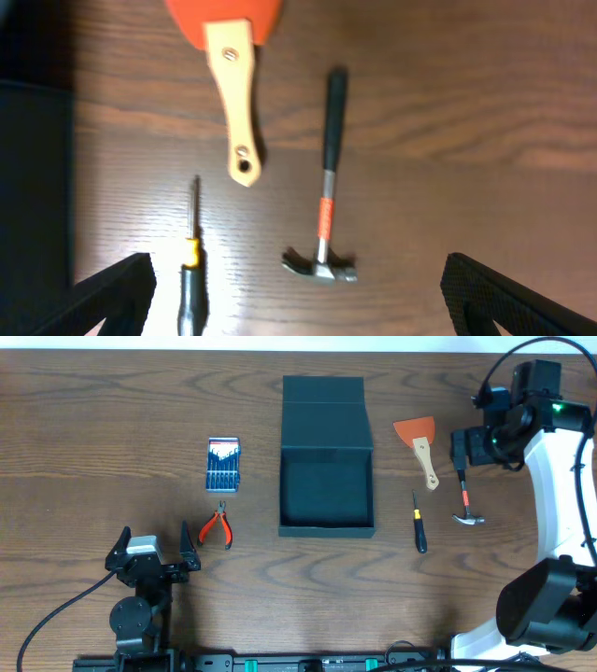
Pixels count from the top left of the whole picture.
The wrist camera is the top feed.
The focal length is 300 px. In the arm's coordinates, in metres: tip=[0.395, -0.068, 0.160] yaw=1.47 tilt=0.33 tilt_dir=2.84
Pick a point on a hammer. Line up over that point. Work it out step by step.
Hammer: pixel (325, 215)
Where the gripper would land: (282, 186)
Error right in the image ≈ 0.038 m
Error up in the image ≈ -0.023 m
Image right, in the arm's axes = (cos(yaw), sin(yaw)) = (cos(1.47), sin(1.47)) = (0.101, 0.995)
Image up, in the arm's axes = (-sin(yaw), cos(yaw)) = (-0.995, 0.101)
Move = error right × image right + error up × image up = 0.038 × (0.101, 0.995) + (-0.023) × (-0.995, 0.101) = (0.027, 0.035) m
New position = tip + move = (0.395, -0.068) + (0.027, 0.035) = (0.422, -0.033) m
Length of the move = √(0.027² + 0.035²) = 0.044 m
Already lined up (within 0.02 m)? 0.044 ≥ 0.02, so no
